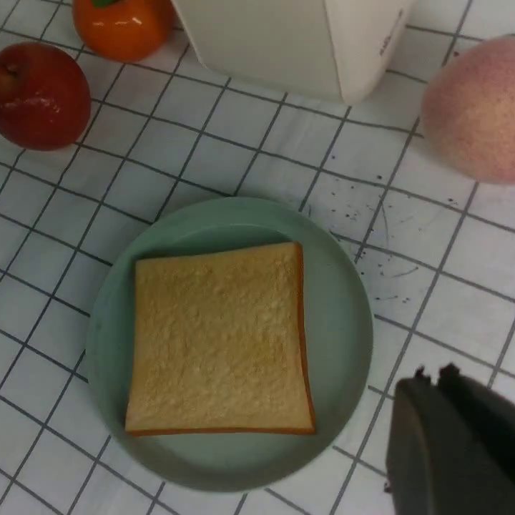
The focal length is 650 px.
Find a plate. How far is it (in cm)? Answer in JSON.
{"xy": [238, 462], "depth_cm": 39.4}
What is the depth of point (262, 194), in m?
0.466
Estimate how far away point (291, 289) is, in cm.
38.9
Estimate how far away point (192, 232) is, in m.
0.464
